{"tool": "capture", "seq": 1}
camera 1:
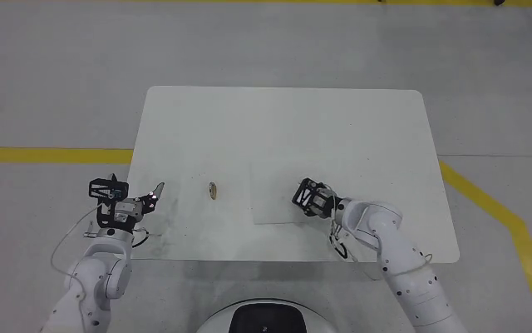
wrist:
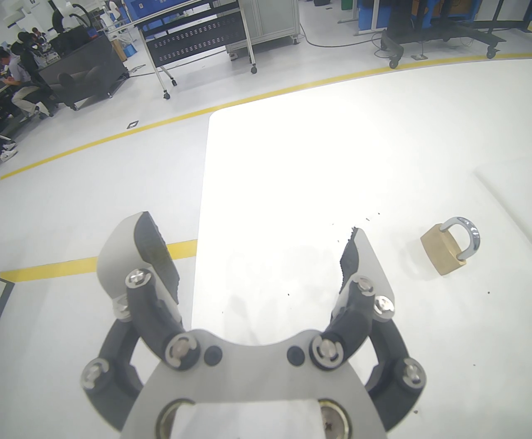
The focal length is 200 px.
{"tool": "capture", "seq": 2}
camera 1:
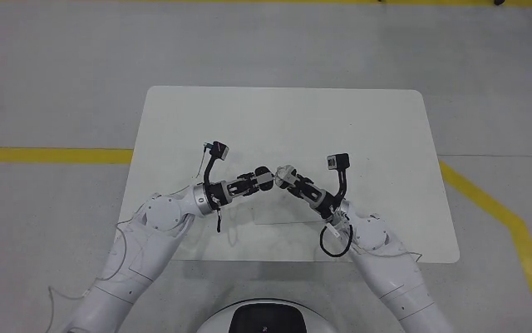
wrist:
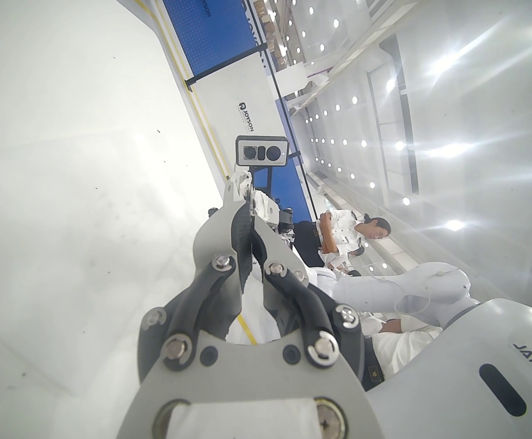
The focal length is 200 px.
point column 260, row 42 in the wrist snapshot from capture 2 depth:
244 cm
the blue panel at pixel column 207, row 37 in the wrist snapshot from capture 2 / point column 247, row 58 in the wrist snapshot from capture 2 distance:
57 cm
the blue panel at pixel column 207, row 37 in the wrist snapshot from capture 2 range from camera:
242 cm
